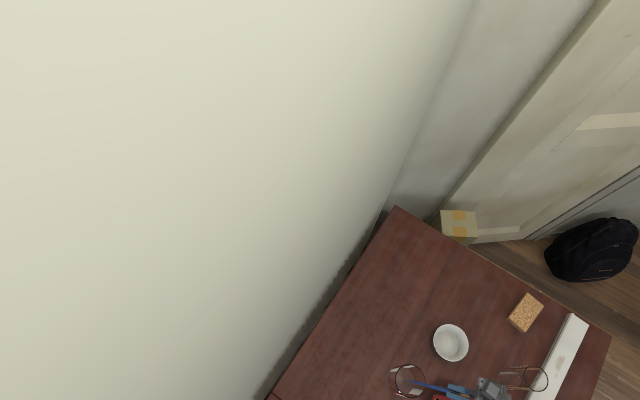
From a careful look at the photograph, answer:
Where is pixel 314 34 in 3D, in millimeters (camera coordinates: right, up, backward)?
(-3, 96, -227)

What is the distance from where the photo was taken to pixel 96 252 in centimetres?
16.4

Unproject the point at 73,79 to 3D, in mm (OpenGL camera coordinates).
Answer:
(-71, 35, -113)

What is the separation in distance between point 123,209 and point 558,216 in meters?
2.060

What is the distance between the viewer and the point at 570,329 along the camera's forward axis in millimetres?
1202

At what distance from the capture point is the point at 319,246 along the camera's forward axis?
0.683 metres

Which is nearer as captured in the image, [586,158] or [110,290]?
[110,290]

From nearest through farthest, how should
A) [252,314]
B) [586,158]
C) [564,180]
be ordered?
[252,314] → [586,158] → [564,180]

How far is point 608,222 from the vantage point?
5.806 ft

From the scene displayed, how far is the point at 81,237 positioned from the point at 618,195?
205.0cm

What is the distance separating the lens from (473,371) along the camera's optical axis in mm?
1163

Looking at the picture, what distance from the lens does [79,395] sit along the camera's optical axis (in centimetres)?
22.1

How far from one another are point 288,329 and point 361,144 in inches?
25.19

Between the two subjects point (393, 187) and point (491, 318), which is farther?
point (393, 187)

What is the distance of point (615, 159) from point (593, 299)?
1005mm

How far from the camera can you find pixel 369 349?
1.179 metres

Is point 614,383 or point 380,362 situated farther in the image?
point 614,383

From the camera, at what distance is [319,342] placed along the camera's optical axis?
118.3cm

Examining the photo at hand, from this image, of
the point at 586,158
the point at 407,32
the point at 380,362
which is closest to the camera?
the point at 407,32

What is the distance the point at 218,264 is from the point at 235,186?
80 mm

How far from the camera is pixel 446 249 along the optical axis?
1.317 metres

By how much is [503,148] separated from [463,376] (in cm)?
67.9

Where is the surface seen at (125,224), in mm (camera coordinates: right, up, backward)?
(-85, -11, -171)
